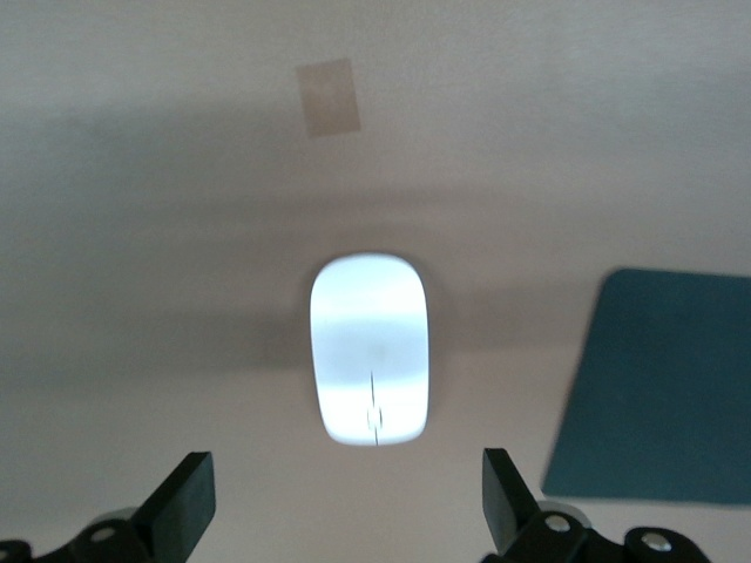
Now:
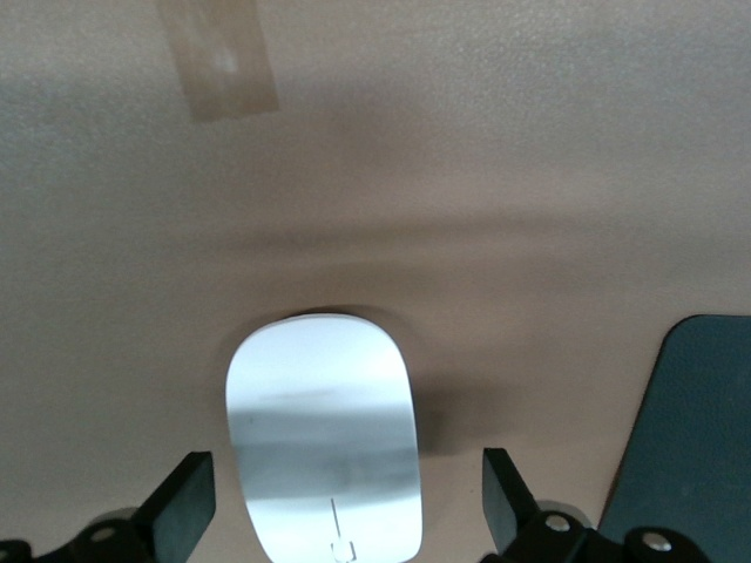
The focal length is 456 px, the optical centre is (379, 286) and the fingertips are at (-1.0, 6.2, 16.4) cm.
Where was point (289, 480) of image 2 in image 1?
[346, 361]
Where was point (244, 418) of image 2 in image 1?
[321, 319]
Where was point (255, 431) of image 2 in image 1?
[327, 327]
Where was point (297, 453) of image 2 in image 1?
[352, 344]
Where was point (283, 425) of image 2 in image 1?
[345, 324]
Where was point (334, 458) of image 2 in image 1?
[376, 345]
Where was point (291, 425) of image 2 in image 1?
[350, 325]
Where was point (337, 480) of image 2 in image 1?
[376, 362]
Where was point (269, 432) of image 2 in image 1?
[336, 328]
